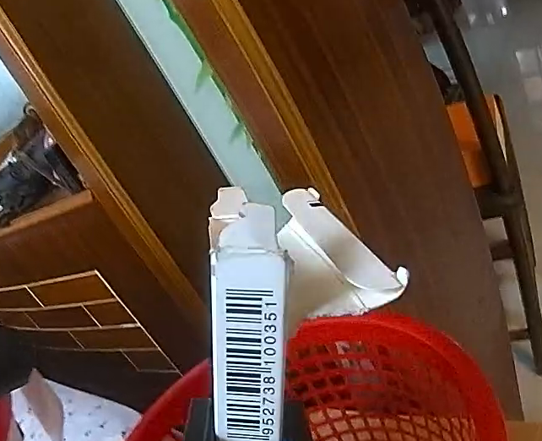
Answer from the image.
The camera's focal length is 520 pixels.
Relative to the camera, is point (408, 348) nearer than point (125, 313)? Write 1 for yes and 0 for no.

1

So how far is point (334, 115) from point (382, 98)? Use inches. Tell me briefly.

Around 3.8 inches.

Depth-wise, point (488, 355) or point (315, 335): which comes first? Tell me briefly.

point (315, 335)

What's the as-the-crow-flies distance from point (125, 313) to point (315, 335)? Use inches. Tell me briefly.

Close to 19.8 inches.

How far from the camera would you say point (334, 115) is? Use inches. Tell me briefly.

Point (334, 115) sits about 16.1 inches away.

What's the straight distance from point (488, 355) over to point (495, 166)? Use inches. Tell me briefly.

~12.2 inches

